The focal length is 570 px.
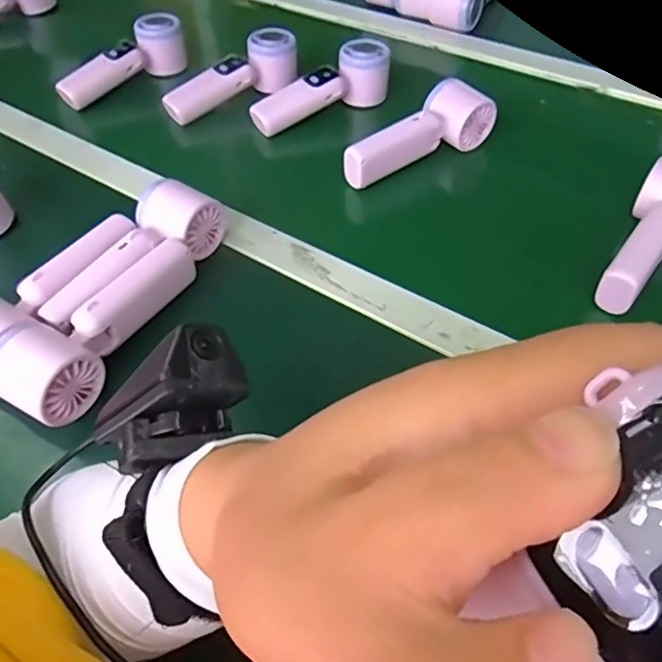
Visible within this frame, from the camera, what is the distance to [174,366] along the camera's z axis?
0.620 feet

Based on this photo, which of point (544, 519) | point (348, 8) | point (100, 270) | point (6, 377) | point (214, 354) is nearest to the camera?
point (544, 519)

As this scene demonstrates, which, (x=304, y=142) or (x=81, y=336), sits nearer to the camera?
(x=81, y=336)

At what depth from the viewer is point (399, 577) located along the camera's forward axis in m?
0.08

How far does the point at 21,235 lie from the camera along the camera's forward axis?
54.2 cm

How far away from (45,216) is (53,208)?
1.2 cm

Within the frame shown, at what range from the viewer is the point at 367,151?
0.53 m

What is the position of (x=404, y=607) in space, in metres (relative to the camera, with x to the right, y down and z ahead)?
(0.010, 0.038, 0.079)

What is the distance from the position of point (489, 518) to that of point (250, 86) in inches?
26.60

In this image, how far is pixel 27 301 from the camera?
1.386 ft

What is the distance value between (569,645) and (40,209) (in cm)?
58.8

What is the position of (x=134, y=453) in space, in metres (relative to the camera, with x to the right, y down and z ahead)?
(-0.066, 0.041, 0.191)

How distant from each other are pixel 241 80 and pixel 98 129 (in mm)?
225

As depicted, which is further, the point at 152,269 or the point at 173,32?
the point at 173,32

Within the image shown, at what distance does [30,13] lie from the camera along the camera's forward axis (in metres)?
0.85

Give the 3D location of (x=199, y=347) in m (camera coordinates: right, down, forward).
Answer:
(-0.046, 0.006, 0.199)

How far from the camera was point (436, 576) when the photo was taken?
0.263ft

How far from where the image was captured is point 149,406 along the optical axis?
18.8 centimetres

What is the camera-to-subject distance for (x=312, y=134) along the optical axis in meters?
0.65

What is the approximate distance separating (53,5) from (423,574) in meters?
1.02

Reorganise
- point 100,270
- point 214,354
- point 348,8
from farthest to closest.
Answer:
point 348,8 → point 100,270 → point 214,354

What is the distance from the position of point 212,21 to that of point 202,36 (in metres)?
0.03

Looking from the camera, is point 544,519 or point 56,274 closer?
point 544,519
